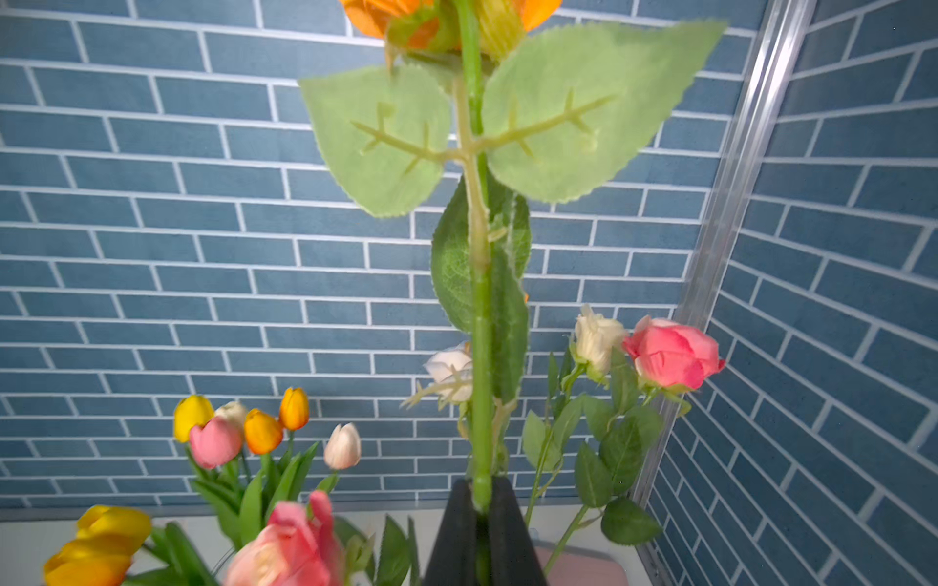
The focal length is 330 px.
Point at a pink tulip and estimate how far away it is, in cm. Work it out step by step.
Pixel: (216, 440)
Edge pixels: (207, 423), (225, 463)
Span in the image = sqrt((225 - 207)^2 + (463 - 423)^2) = 44 px
Real span ≈ 4.1 cm
Depth = focal length * real span / span in the image = 330 * 4.1 / 44 = 30.7 cm
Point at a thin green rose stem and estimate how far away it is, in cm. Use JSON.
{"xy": [480, 395], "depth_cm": 8.6}
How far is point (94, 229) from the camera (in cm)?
42.5
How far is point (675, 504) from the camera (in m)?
0.576
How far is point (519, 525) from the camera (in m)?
0.074
